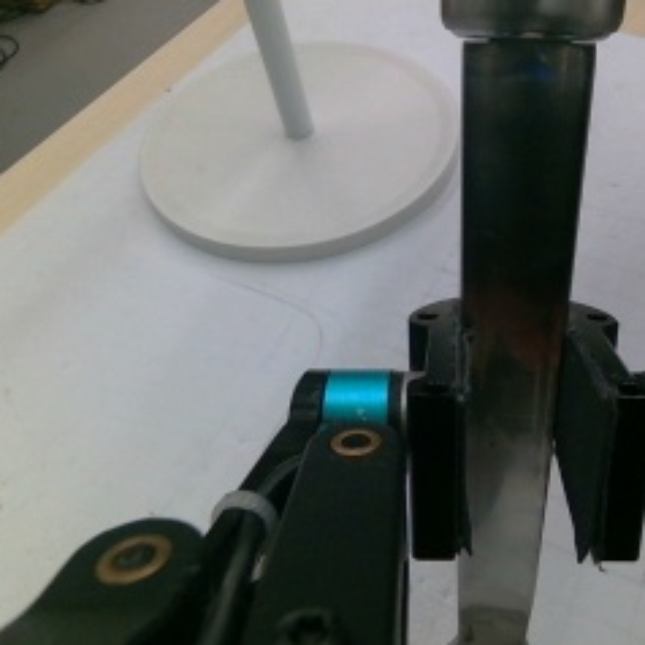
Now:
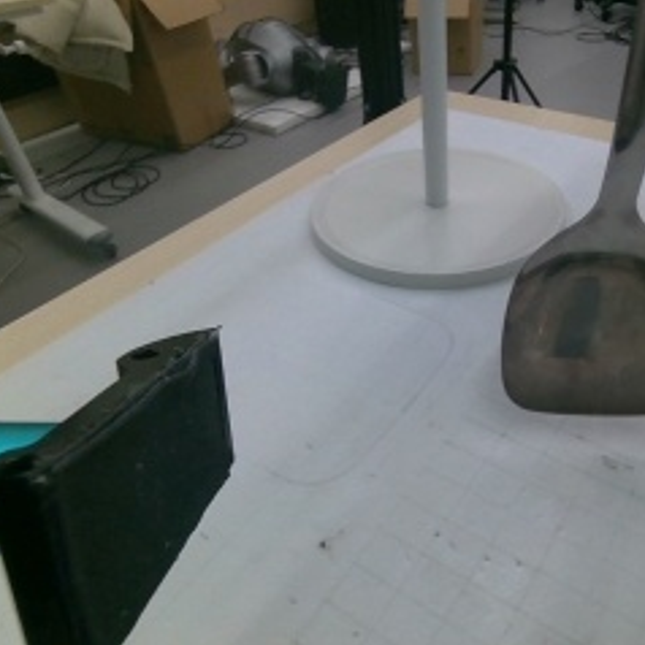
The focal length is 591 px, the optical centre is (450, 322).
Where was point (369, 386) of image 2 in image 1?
[223, 416]
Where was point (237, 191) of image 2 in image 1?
[116, 61]
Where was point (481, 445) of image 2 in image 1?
hidden
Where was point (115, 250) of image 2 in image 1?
out of view
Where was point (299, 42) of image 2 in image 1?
out of view
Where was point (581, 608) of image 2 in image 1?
out of view
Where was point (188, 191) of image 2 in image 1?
[57, 65]
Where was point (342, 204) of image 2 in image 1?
[180, 145]
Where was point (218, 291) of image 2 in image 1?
[29, 292]
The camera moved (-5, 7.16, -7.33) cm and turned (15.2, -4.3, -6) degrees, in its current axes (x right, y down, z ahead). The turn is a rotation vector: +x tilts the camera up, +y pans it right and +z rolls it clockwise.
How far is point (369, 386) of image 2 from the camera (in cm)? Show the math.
In image 1: (223, 416)
Lens distortion: small
Without the rotation = (223, 416) rotated by (-15.2, 4.3, 6) degrees = (240, 558)
Disparity in y = 558 - 386 = 172 px
Pixels from centre = 558 - 322 = 236 px
Depth = (focal length × move down - pixels from centre × move ahead) / disparity = (591 × 7.16 - 236 × (-7.33)) / 172 = (4231.56 - (-1729.88)) / 172 = 5961.44 / 172 = 34.7 cm
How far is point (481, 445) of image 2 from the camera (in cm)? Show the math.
In image 1: hidden, so can't triangulate
Estimated depth ≈ 31.1 cm
